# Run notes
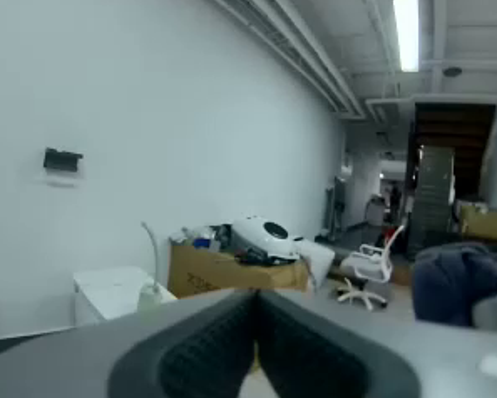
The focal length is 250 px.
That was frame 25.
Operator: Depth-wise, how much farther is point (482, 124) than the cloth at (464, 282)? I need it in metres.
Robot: 2.88 m
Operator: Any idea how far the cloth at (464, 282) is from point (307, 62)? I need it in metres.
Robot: 3.16 m
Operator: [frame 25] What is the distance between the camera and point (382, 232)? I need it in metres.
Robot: 3.83 m
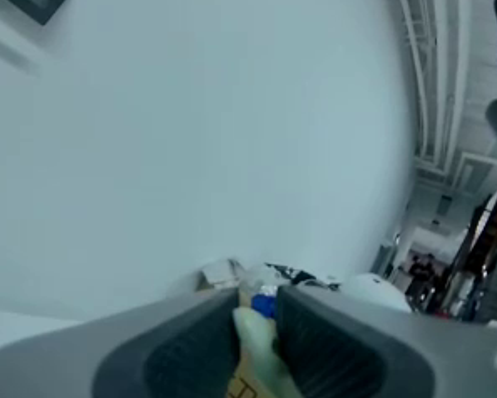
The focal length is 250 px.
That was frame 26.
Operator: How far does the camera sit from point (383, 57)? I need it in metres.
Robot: 1.44 m
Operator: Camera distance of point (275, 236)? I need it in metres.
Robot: 1.12 m
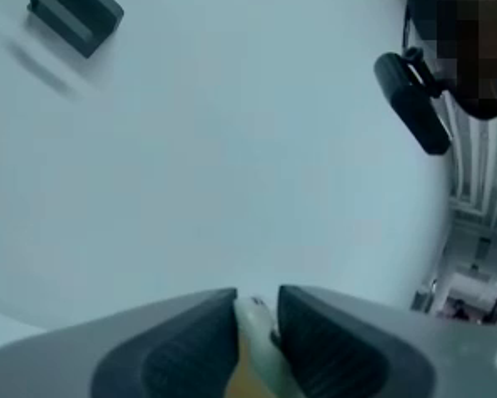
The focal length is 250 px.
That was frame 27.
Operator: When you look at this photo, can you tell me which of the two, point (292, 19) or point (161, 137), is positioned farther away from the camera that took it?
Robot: point (292, 19)
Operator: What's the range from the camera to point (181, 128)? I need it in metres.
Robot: 0.58 m
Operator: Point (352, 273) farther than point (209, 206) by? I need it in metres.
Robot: 0.66 m
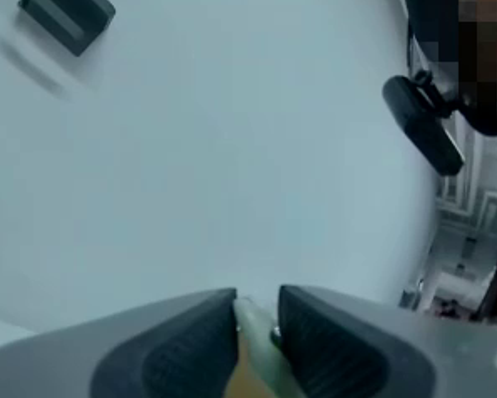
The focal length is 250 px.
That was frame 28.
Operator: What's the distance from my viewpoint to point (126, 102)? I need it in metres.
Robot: 0.50 m
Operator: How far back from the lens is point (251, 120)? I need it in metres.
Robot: 0.73 m
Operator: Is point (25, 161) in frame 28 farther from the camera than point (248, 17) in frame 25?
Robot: no
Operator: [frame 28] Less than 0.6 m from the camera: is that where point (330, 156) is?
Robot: no
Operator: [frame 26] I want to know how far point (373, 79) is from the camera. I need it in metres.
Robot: 1.40 m
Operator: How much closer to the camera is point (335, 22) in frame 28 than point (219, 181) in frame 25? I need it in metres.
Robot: 1.24 m
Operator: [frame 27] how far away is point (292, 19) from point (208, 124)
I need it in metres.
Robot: 0.47 m
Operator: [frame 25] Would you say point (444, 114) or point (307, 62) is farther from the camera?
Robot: point (444, 114)
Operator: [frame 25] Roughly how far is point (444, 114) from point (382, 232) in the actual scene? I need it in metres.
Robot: 2.19 m
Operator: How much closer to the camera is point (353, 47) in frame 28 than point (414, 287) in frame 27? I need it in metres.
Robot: 1.55 m
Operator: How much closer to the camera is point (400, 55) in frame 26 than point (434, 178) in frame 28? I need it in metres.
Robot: 1.02 m
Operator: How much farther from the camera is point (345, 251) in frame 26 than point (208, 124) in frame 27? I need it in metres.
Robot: 1.39 m
